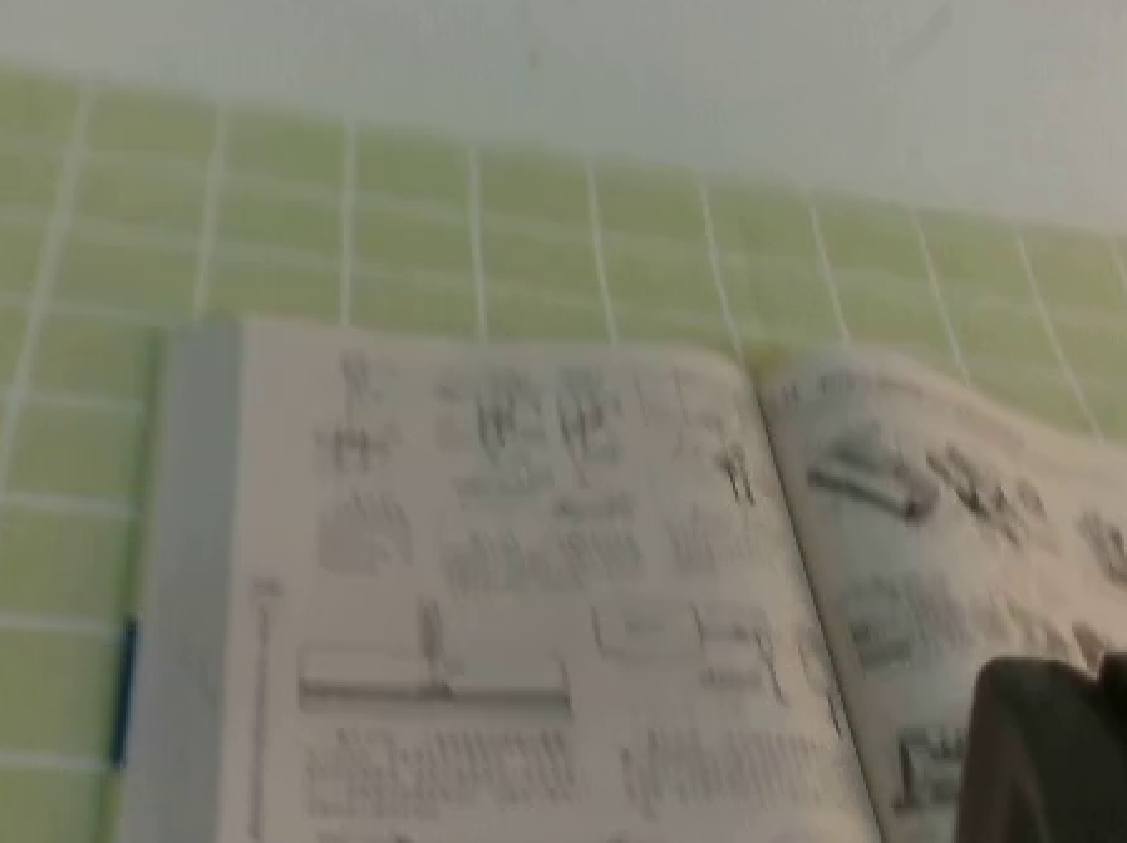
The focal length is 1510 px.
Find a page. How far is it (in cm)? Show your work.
Pixel: (535, 723)
Opposite edges: (234, 647), (822, 647)
Size in pixels = 822 - 234 = 588 px
Real size ≈ 17.2 cm
Distance = focal length × real size / size in pixels = 1510 × 17.2 / 588 = 44.2 cm
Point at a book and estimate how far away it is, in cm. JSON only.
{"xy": [558, 656], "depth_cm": 42.0}
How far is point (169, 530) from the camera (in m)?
0.431
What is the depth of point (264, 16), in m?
0.568
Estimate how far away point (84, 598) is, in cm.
41.7
